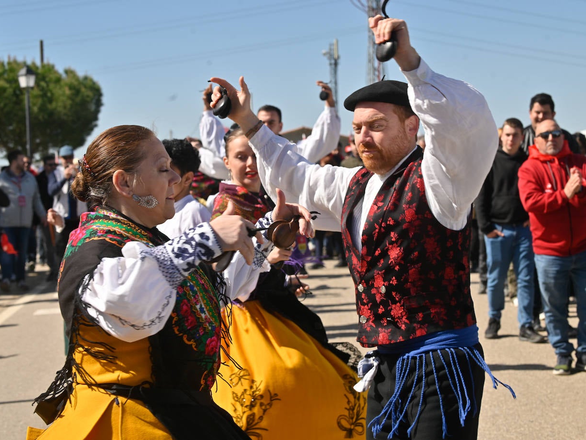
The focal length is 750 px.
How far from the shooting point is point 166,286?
7.34ft

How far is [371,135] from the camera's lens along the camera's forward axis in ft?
9.97

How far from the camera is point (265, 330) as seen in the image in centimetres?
422

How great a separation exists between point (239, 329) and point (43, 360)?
3823 millimetres

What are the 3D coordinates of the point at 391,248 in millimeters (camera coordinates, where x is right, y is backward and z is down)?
(377, -2868, 107)

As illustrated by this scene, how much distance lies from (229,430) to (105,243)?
2.50ft

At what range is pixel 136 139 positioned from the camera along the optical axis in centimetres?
262

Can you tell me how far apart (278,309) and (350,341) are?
3.36 metres

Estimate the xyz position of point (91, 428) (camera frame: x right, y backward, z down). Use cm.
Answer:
(-63, -235, 65)

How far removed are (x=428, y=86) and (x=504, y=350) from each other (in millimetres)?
4974

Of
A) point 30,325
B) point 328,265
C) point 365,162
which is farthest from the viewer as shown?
point 328,265

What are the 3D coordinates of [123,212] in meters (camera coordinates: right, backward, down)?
(-0.59, -2.61, -0.03)

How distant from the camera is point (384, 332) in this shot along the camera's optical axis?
291cm

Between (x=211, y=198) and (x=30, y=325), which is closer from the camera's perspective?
(x=211, y=198)

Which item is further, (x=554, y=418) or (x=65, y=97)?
(x=65, y=97)

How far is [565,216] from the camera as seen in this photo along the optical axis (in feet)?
20.7

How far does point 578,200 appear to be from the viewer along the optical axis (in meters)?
6.30

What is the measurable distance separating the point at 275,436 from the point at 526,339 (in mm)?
4122

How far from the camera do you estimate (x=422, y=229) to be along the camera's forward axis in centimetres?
281

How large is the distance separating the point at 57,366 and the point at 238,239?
5.30 m

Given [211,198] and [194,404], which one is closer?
[194,404]

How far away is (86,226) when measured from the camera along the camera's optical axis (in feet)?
8.32

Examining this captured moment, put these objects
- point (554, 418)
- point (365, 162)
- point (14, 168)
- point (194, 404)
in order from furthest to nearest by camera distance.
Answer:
point (14, 168) → point (554, 418) → point (365, 162) → point (194, 404)
